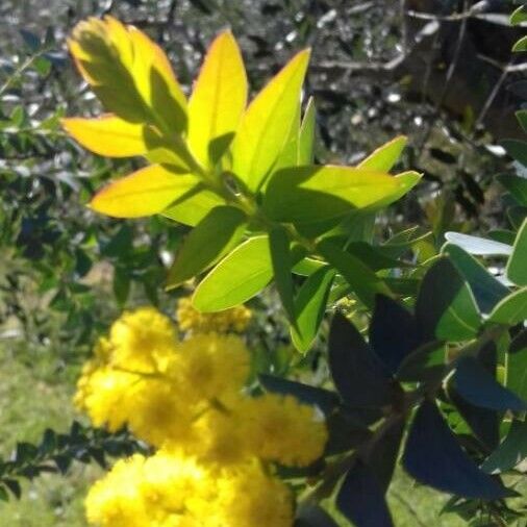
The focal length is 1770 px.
Prompt: Which of the yellow flower cluster at (211, 319) and the shaded leaf at (445, 459) is at the greater distance from the camera? Reply in plain English.
Response: Between the yellow flower cluster at (211, 319) and the shaded leaf at (445, 459), the more distant from the lens is the yellow flower cluster.

Prompt: Which of the fluffy yellow flower ball at (284, 429) and point (211, 318) is at the greater distance from the camera? Reply in plain English.
Response: Between the fluffy yellow flower ball at (284, 429) and point (211, 318), the more distant from the lens is point (211, 318).

Prompt: From the camera, how far is the olive-green leaf at (282, 269), in centimetres? A rough figure will do. Reply in plain English.
Response: The olive-green leaf at (282, 269) is at a depth of 25 cm.

